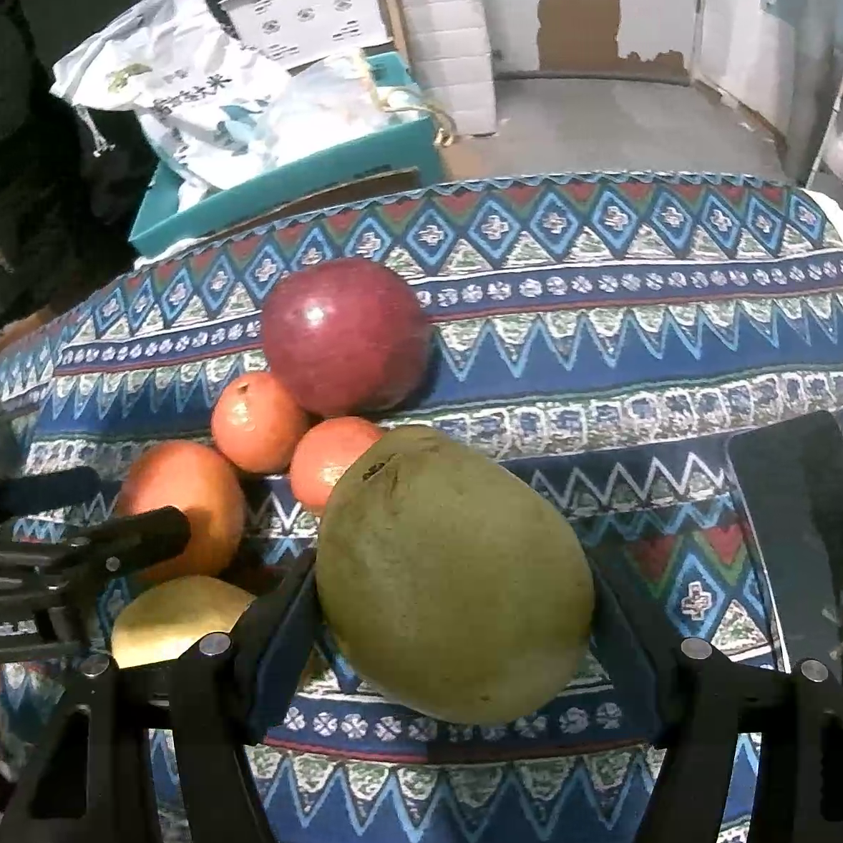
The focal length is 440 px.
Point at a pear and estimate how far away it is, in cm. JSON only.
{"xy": [456, 585], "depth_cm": 7.9}
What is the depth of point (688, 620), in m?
0.152
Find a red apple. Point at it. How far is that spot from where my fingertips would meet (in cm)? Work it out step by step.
Where the fingertips would meet: pixel (459, 568), depth ≈ 12.9 cm
Red apple: pixel (345, 327), depth ≈ 15.4 cm
Ahead = object depth − fingertip depth = 15.4 − 12.9 = 2.5 cm
Right of the fingertips ≈ -4.1 cm
Down from the fingertips ≈ -8.0 cm
Straight-line distance = √(ahead² + right² + down²) = √(2.5² + (-4.1)² + (-8.0)²) = 9.3 cm
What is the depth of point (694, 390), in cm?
19.1
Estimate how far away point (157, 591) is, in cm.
13.2
